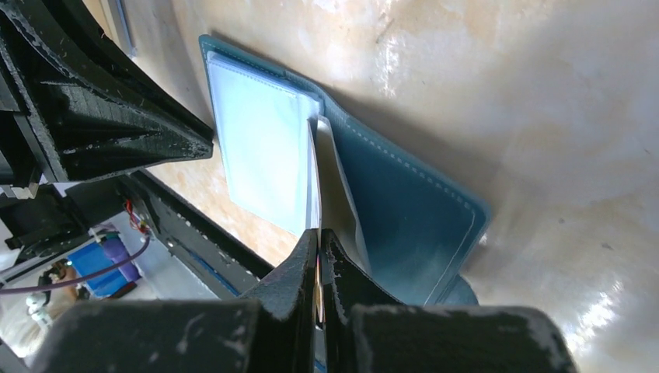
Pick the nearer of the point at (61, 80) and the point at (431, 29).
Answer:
the point at (431, 29)
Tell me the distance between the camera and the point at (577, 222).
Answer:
0.097 m
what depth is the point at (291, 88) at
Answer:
0.142 m
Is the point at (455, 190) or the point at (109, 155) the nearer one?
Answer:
the point at (455, 190)
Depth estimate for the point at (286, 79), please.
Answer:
0.147 m
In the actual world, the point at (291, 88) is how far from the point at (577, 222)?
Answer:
0.112 m
